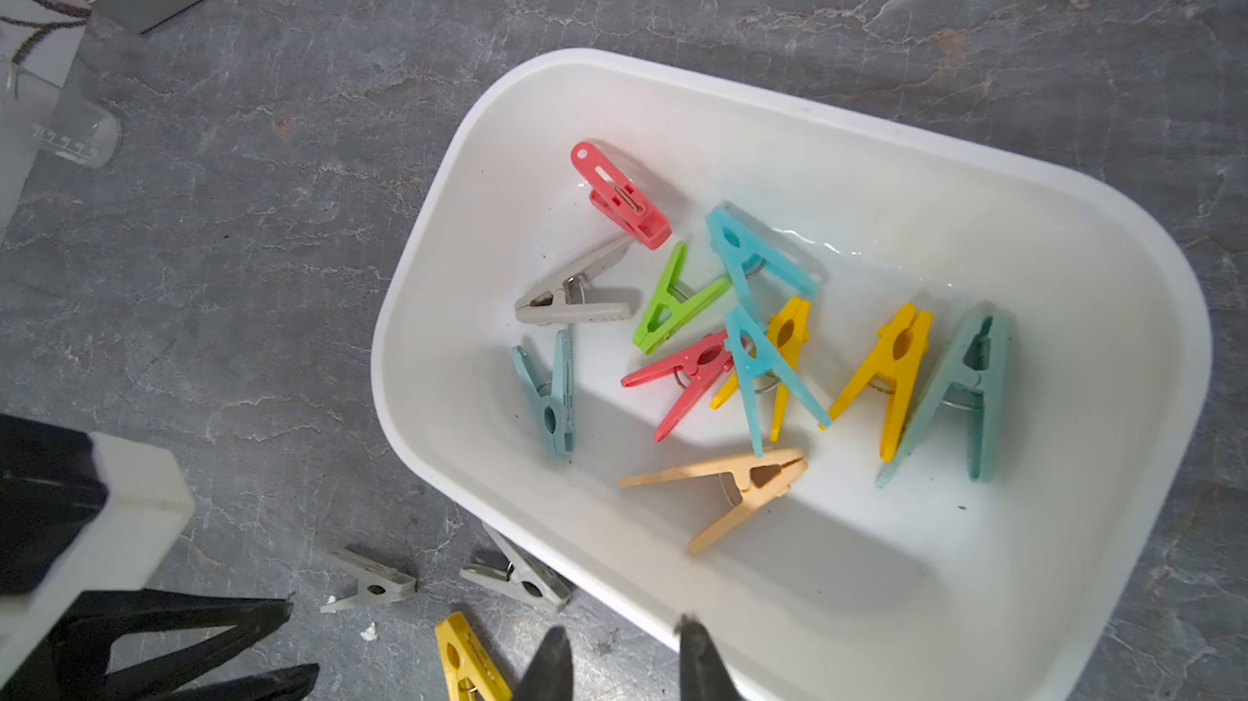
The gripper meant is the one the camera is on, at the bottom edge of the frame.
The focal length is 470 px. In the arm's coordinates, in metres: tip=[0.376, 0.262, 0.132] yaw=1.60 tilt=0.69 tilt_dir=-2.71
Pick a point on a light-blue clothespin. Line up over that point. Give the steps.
Light-blue clothespin: at (966, 382)
Going straight down, the gripper lands at: (695, 565)
Gap right in the picture ≈ 0.099 m
Gap up in the picture ≈ 0.066 m
Picture right, in the arm's axes = (cos(yaw), sin(yaw)) = (cos(1.60), sin(1.60)) = (-0.029, 1.000)
Picture up, in the arm's axes = (-sin(yaw), cos(yaw)) = (-1.000, -0.029)
Move = gap right × picture right + gap up × picture up = 0.099 × (-0.029, 1.000) + 0.066 × (-1.000, -0.029) = (-0.069, 0.097) m
Goal = tip + move = (0.376, 0.262) + (-0.069, 0.097) = (0.307, 0.359) m
Distance to move = √((-0.069)² + 0.097²) = 0.119 m
Already lined up (within 0.02 m)? 0.119 ≥ 0.02, so no
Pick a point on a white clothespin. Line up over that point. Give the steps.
White clothespin: at (524, 580)
Going straight down, the gripper lands at: (695, 565)
Gap right in the picture ≈ -0.080 m
Gap up in the picture ≈ -0.012 m
Picture right, in the arm's axes = (cos(yaw), sin(yaw)) = (cos(1.60), sin(1.60)) = (-0.029, 1.000)
Picture up, in the arm's axes = (-sin(yaw), cos(yaw)) = (-1.000, -0.029)
Move = gap right × picture right + gap up × picture up = -0.080 × (-0.029, 1.000) + (-0.012) × (-1.000, -0.029) = (0.014, -0.080) m
Goal = tip + move = (0.376, 0.262) + (0.014, -0.080) = (0.390, 0.182) m
Distance to move = √(0.014² + (-0.080)²) = 0.081 m
Already lined up (within 0.02 m)? 0.081 ≥ 0.02, so no
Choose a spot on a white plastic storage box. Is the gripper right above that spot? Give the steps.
White plastic storage box: at (906, 612)
Going straight down, the gripper lands at: (695, 565)
Gap right in the picture ≈ 0.078 m
Gap up in the picture ≈ -0.012 m
Picture right, in the arm's axes = (cos(yaw), sin(yaw)) = (cos(1.60), sin(1.60)) = (-0.029, 1.000)
Picture up, in the arm's axes = (-sin(yaw), cos(yaw)) = (-1.000, -0.029)
Move = gap right × picture right + gap up × picture up = 0.078 × (-0.029, 1.000) + (-0.012) × (-1.000, -0.029) = (0.010, 0.078) m
Goal = tip + move = (0.376, 0.262) + (0.010, 0.078) = (0.386, 0.340) m
Distance to move = √(0.010² + 0.078²) = 0.079 m
Lined up (within 0.02 m)? 0.079 ≥ 0.02, so no
